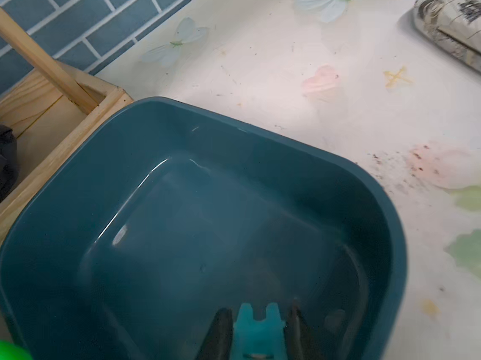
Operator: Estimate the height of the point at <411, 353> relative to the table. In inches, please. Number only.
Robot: 0.0
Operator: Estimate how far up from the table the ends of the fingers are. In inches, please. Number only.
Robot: 3.4
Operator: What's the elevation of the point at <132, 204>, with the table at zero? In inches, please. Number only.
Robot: 0.0
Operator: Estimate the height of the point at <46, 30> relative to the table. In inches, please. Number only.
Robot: 2.7
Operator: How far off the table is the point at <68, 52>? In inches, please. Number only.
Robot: 1.2
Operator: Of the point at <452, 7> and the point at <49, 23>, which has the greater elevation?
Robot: point at <49, 23>
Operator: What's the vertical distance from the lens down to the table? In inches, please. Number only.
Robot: 7.4
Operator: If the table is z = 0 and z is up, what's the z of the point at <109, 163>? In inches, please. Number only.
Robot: 1.5
